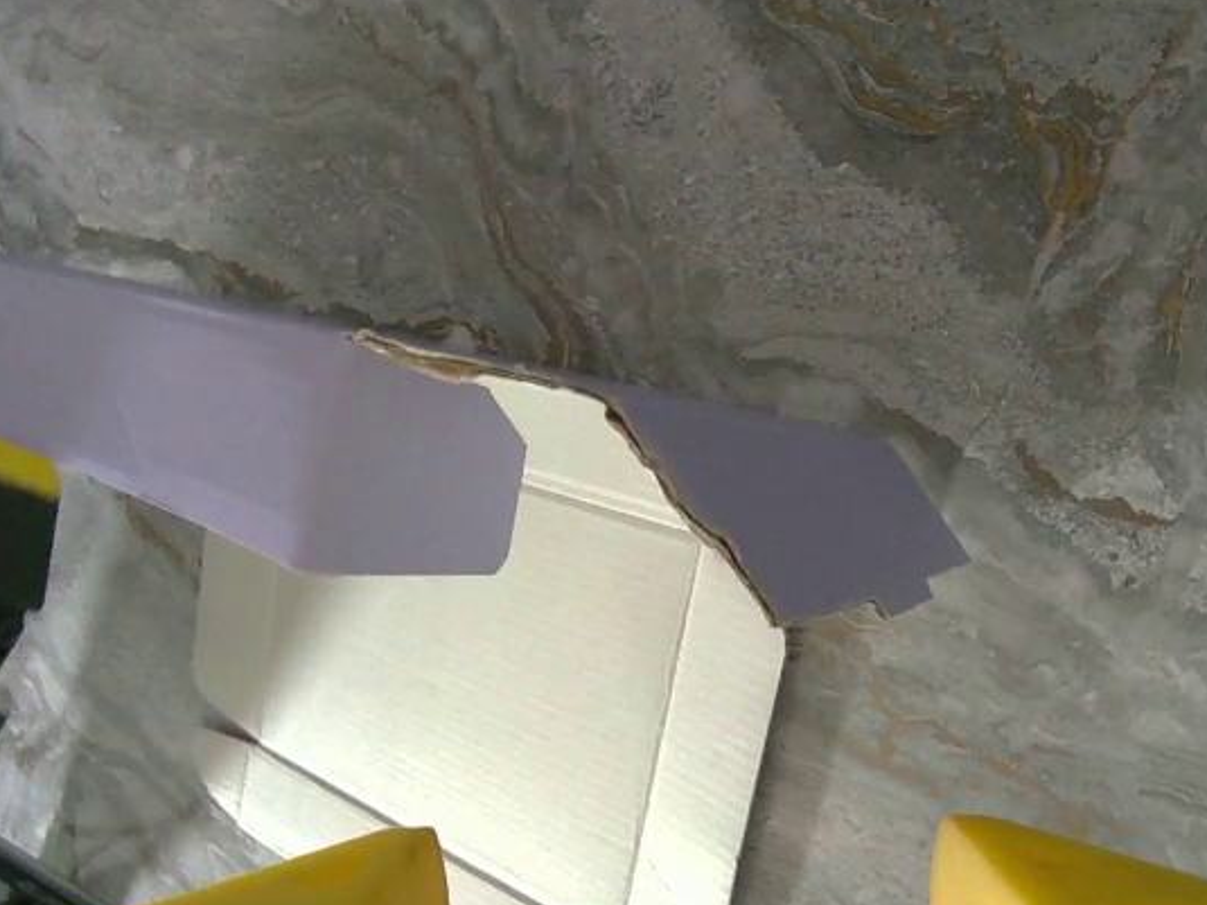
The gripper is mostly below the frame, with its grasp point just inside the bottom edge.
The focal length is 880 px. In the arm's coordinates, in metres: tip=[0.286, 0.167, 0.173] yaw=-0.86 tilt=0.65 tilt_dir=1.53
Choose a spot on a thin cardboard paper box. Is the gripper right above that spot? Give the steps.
Thin cardboard paper box: pixel (384, 630)
Where the gripper would land: (978, 654)
Gap right in the image ≈ -0.217 m
Gap up in the image ≈ -0.004 m
Image right, in the arm's axes = (cos(yaw), sin(yaw)) = (cos(-0.86), sin(-0.86)) = (0.652, -0.758)
Image up, in the arm's axes = (-sin(yaw), cos(yaw)) = (0.758, 0.652)
Move = gap right * image right + gap up * image up = -0.217 * (0.652, -0.758) + (-0.004) * (0.758, 0.652) = (-0.145, 0.162) m
New position = tip + move = (0.286, 0.167) + (-0.145, 0.162) = (0.141, 0.329) m
Length of the move = sqrt((-0.145)^2 + 0.162^2) = 0.217 m
Lined up (within 0.02 m)? 0.217 >= 0.02, so no
